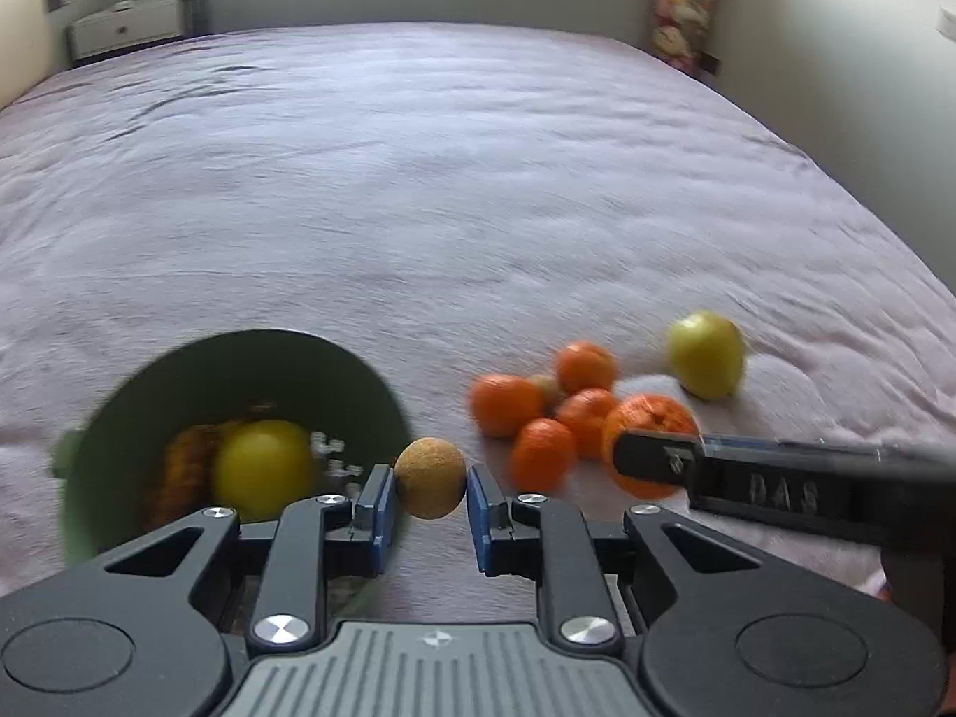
To bring the yellow-green round fruit located at (264, 469) into the middle of the view after focusing on the small brown round fruit located at (431, 466), should I tell the operator to pan right or left? Answer: left
After a horizontal flip of the picture, would the yellow-green round fruit located at (264, 469) sit further to the right or left than the small brown round fruit located at (431, 466)? Answer: right
Suppose a person claims the small brown round fruit located at (431, 466) is farther from the lens than the yellow-green round fruit located at (264, 469). Is that person wrong or right? Answer: wrong
If a background remover erased everything farther away than the nearer of the small brown round fruit located at (431, 466) and the yellow-green round fruit located at (264, 469), would the small brown round fruit located at (431, 466) be erased? Answer: no
